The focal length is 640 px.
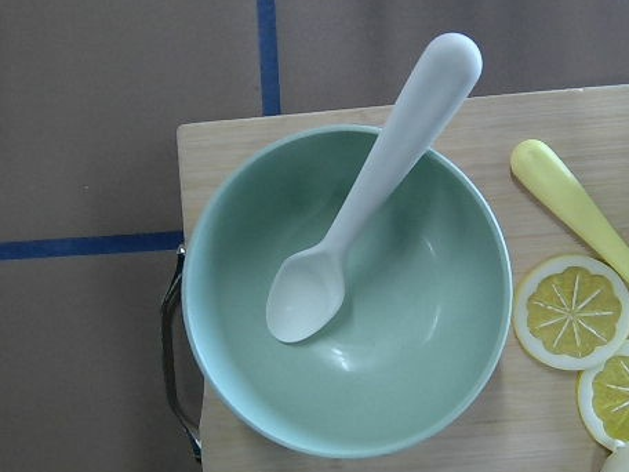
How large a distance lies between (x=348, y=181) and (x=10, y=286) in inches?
8.14

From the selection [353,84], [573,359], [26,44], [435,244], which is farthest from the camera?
[26,44]

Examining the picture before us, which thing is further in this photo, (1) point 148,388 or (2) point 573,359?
(1) point 148,388

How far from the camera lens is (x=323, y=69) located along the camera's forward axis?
1.155 feet

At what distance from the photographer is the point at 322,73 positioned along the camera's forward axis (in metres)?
0.352

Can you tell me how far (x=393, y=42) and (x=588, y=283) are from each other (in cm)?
16.4

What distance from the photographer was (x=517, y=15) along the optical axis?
0.340 metres

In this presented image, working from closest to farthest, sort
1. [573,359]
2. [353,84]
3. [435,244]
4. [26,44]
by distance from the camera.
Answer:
[435,244] < [573,359] < [353,84] < [26,44]

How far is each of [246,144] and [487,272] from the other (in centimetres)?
14.8

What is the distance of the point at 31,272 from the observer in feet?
1.213

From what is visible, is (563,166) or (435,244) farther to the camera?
(563,166)

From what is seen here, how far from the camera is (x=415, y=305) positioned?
299 mm

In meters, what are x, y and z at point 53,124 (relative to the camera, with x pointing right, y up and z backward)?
(-0.145, 0.061, -0.371)

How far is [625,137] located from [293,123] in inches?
6.77

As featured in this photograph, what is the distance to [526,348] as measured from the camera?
1.047 ft

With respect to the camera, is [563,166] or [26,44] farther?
[26,44]

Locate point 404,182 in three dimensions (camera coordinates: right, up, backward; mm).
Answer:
(39, 23, -278)

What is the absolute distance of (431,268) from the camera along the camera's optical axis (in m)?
0.294

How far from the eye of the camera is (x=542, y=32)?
338 millimetres

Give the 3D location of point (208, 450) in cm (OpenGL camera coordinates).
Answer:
(-5.6, -11.4, -33.8)

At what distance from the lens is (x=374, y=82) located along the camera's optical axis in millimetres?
348

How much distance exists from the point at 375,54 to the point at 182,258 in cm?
15.1

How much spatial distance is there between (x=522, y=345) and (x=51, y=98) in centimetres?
28.9
